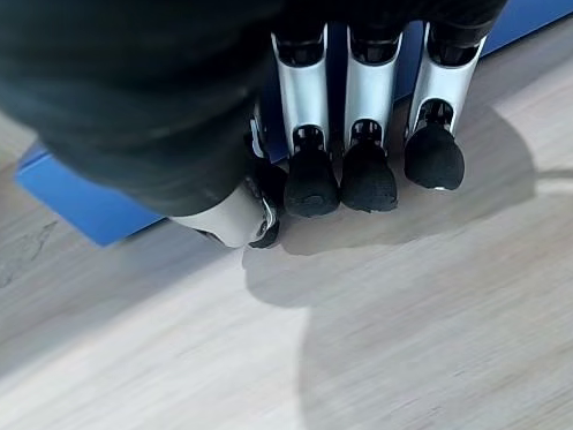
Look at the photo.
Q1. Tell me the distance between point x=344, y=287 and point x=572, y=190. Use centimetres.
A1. around 7.9 centimetres

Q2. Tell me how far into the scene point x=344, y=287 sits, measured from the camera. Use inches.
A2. around 4.9 inches

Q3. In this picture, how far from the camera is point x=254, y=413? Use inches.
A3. around 4.4 inches

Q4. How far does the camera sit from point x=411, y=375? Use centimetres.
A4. around 10.0 centimetres

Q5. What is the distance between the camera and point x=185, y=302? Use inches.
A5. around 5.8 inches

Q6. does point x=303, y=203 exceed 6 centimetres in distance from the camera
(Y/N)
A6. Y

